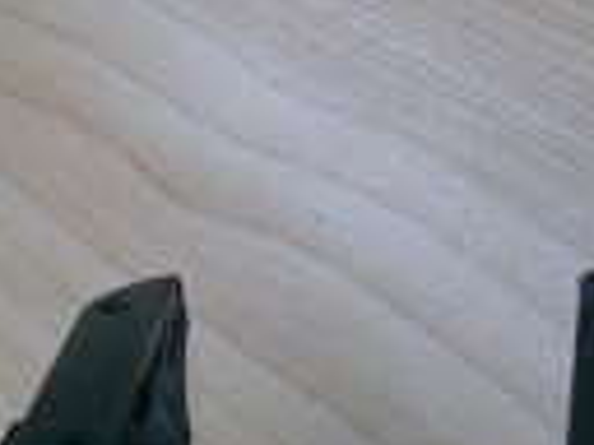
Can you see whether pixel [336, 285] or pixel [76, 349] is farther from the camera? Pixel [336, 285].
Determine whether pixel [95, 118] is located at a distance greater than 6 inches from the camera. Yep.
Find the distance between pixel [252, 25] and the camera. 7.4 inches.
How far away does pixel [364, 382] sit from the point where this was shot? 5.9 inches.
